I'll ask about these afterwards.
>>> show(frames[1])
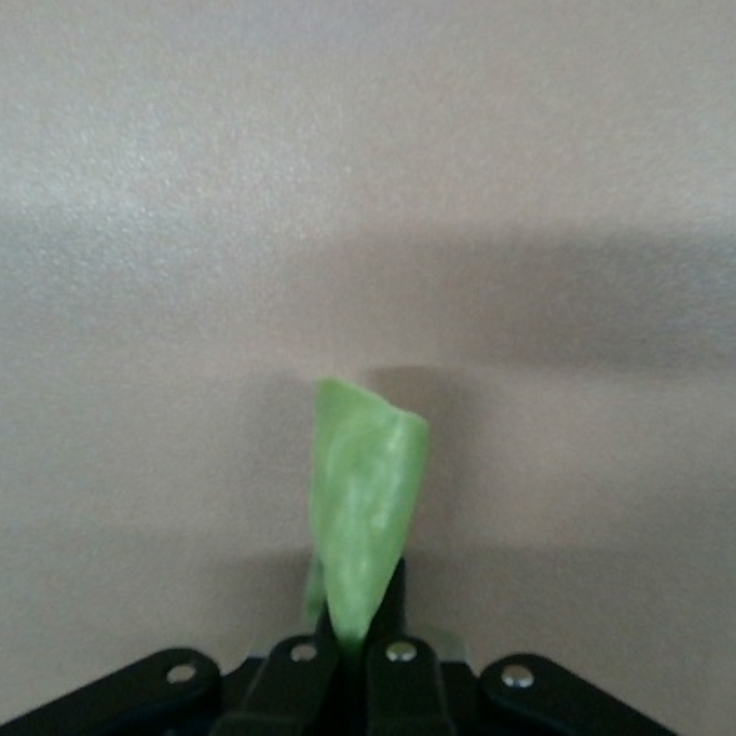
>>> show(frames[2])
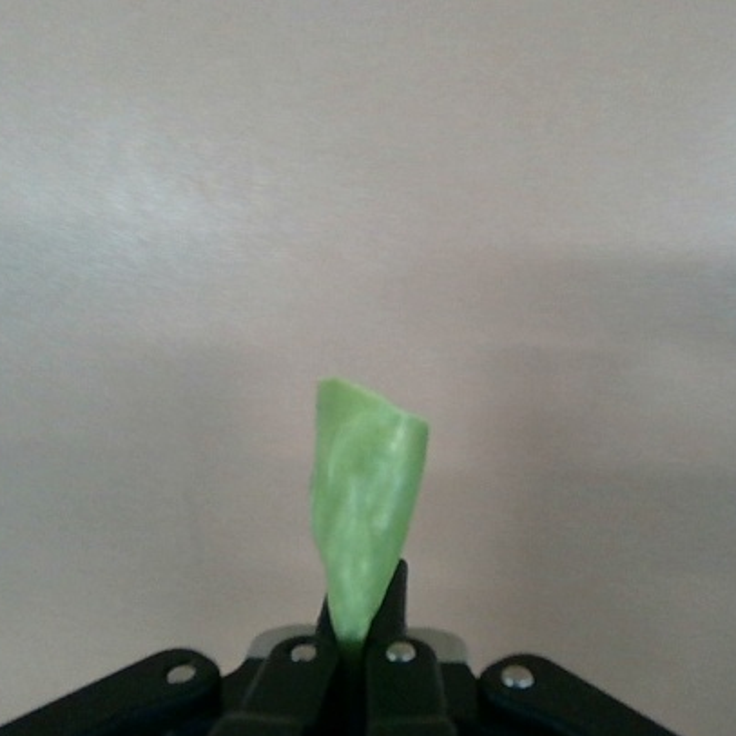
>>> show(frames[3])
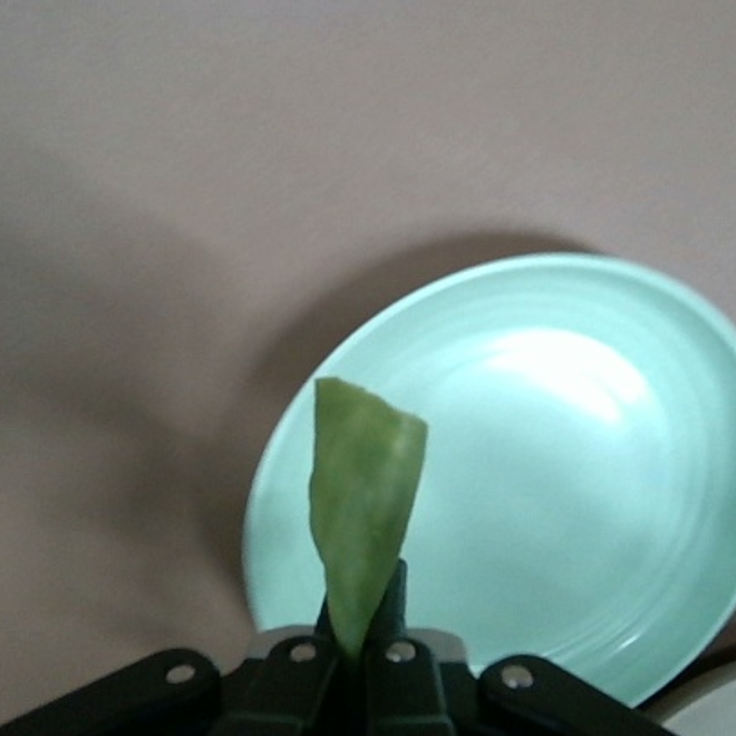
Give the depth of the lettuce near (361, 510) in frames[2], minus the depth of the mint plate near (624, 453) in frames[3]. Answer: -12.9 cm
